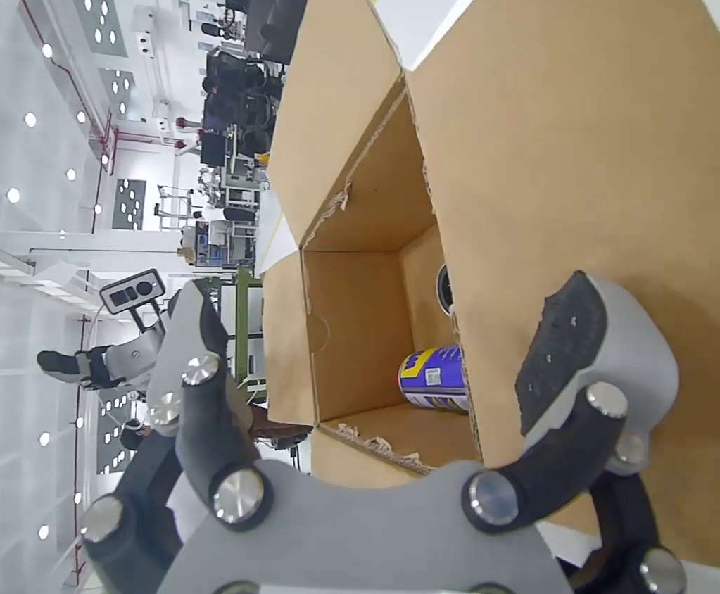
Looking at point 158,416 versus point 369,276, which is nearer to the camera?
point 158,416

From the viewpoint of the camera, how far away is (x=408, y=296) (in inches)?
20.48

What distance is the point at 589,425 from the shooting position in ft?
0.206

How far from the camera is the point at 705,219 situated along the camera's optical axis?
8.1cm

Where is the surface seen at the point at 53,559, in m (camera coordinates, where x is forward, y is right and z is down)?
(4.733, -4.324, 3.723)

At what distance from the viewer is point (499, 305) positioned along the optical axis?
0.144 metres

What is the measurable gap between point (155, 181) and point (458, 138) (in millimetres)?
7257

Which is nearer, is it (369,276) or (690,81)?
(690,81)

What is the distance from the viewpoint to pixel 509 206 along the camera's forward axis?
135 mm

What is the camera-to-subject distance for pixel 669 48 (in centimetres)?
8.2

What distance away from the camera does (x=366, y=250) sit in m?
0.518

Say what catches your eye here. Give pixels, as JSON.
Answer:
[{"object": "blue spray can", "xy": [437, 376]}]

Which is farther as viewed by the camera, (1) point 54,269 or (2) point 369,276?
(1) point 54,269

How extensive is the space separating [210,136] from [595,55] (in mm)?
5037

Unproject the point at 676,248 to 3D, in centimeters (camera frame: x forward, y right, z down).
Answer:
(8.8, 9.2, -1.3)

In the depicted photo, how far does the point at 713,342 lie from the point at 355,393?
434 millimetres

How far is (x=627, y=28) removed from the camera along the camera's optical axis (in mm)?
90

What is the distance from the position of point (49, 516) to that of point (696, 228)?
728.3 centimetres
